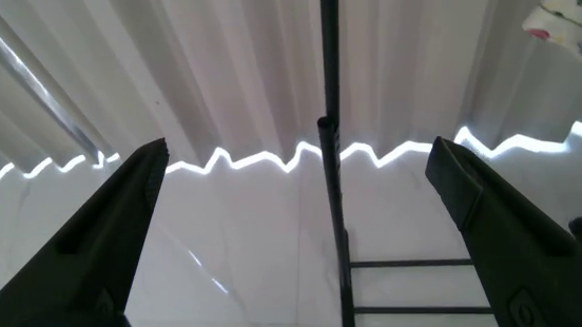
Could you check which is nearer to the camera, the point at (144,21) or the point at (555,107)? Tell me briefly. The point at (144,21), by the look of it.
Find the depth of the point at (210,300). Tell me briefly. Around 109 centimetres.
Find the distance between the point at (525,145) and the point at (210,300). Tell me briefly. Straight line: 123 centimetres.
What's the distance from my viewpoint to the point at (525,145)? Tell me briefly. Around 127 centimetres.
